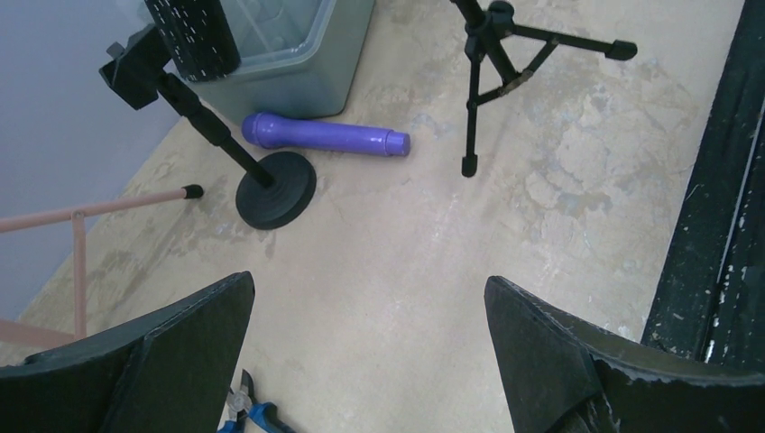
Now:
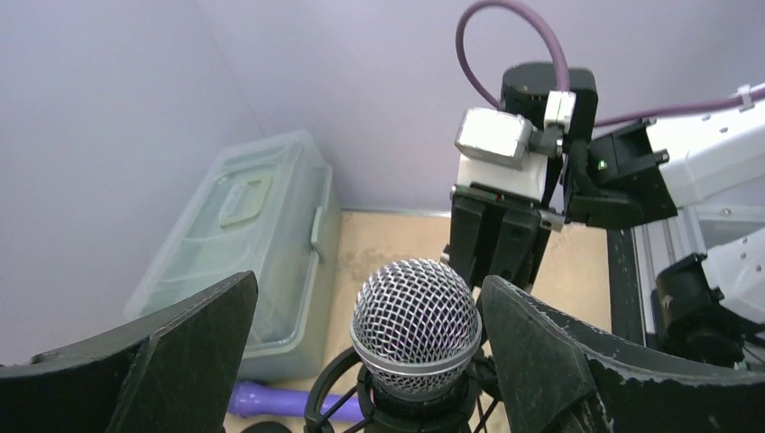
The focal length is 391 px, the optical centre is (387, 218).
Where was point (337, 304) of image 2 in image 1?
[372, 46]
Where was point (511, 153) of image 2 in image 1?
moved
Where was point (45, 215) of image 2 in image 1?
out of view
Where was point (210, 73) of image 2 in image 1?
out of view
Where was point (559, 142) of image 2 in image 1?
out of view
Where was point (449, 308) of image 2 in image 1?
moved
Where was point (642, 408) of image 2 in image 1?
on the gripper
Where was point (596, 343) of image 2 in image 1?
on the gripper
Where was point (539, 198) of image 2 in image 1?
moved
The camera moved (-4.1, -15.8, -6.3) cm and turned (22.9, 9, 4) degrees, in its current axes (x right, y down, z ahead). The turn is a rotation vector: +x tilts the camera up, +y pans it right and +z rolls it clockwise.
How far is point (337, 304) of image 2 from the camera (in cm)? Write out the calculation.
In image 1: (372, 46)
Lens distortion: small
With the camera's turn undone = (372, 46) rotated by (-22.9, -9, -4) degrees = (307, 214)
Parallax in y = 214 - 304 = -90 px
Pixels from centre = 214 - 218 = -4 px
Depth = (focal length · move down - pixels from centre · move ahead) / parallax = (391 · (-15.8) - (-4) · (-6.3)) / (-90) = (-6177.8 - 25.2) / (-90) = -6203 / (-90) = 68.9 cm
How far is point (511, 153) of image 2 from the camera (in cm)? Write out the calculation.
In image 1: it moved, so can't triangulate
Depth ≈ 22.7 cm
